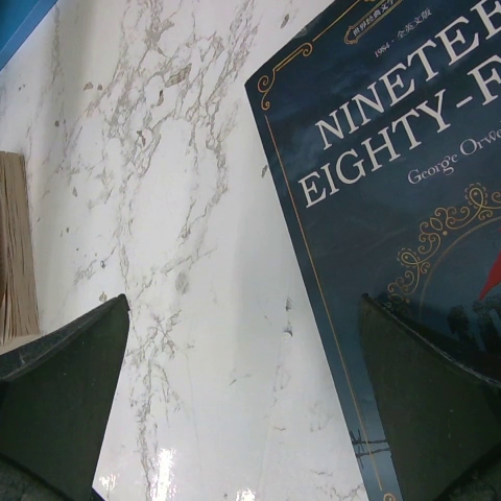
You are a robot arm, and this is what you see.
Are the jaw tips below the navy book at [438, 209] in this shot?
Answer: yes
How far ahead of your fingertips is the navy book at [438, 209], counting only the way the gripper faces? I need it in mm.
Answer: 19mm
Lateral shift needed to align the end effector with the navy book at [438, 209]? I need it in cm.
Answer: right: 6.7cm
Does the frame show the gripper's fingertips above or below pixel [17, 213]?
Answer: below
